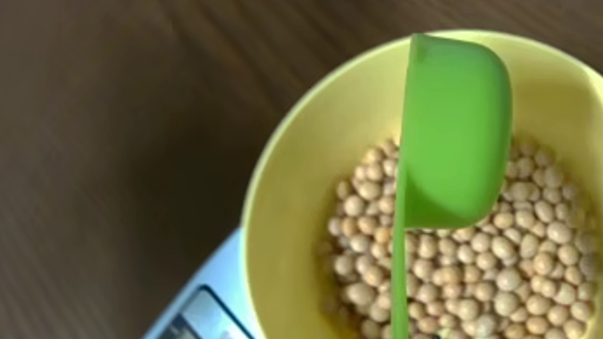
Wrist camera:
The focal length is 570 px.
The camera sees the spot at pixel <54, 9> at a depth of 37.7 centimeters.
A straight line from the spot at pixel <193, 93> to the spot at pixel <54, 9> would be 12.8 centimeters long.
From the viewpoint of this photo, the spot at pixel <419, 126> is 12.0 centimeters away.
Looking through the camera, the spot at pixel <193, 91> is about 31.1 centimeters away.
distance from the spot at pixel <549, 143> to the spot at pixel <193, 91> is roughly 19.4 centimeters
